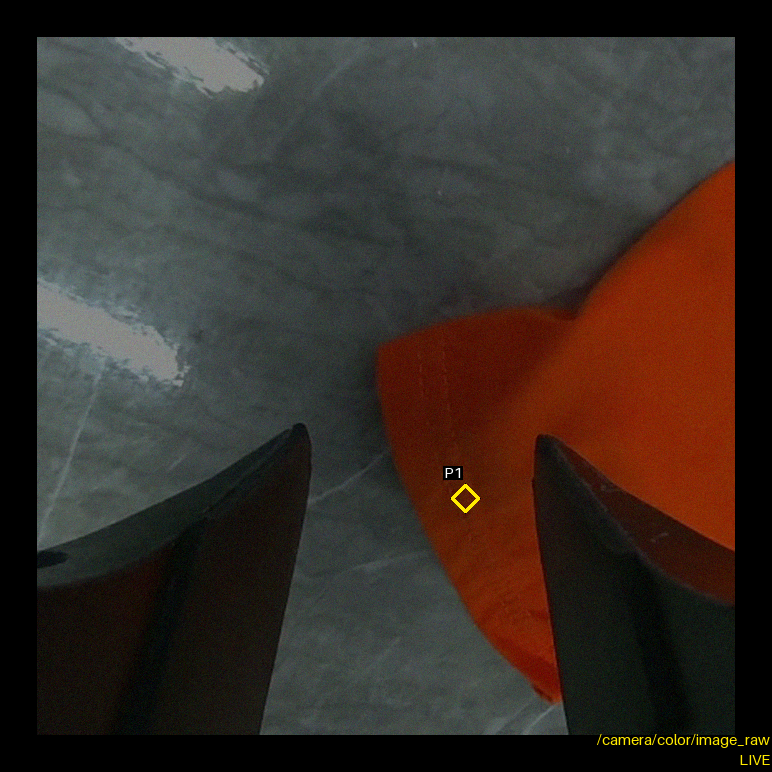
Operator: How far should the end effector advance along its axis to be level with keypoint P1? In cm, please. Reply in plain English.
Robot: About 0.9 cm.
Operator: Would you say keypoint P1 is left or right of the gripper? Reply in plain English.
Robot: Right!
